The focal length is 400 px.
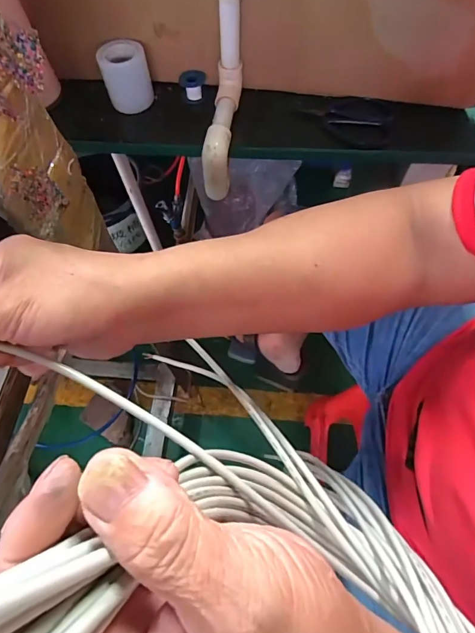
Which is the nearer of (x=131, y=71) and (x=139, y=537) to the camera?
(x=139, y=537)

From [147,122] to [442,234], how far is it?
341 millimetres

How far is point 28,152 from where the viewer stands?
0.28 m

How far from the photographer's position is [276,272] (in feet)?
0.86

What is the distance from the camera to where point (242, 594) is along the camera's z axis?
0.13 m

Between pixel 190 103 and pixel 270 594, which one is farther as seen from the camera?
pixel 190 103

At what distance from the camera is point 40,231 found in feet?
0.98

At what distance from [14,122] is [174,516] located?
0.26 meters

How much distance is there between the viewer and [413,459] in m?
0.37

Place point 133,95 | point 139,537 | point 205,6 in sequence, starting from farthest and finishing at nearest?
point 133,95 → point 205,6 → point 139,537

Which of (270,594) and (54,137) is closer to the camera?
(270,594)

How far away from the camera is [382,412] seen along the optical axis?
462 mm

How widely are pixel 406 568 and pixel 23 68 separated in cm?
38.3

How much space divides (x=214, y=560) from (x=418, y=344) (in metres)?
0.42

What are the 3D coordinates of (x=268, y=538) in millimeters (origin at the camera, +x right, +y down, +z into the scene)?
(10, 70, 149)

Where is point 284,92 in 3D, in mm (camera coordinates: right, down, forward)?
(56, -265, 437)

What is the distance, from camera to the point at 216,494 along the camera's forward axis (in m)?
0.24

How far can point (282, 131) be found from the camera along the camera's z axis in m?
0.42

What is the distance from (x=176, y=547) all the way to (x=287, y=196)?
1120 mm

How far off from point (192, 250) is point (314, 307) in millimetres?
97

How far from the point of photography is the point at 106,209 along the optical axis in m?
0.97

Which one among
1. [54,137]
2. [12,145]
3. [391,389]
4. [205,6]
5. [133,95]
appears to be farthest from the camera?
[391,389]

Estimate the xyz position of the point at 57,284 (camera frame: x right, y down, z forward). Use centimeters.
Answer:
(-9.4, -1.8, 21.1)
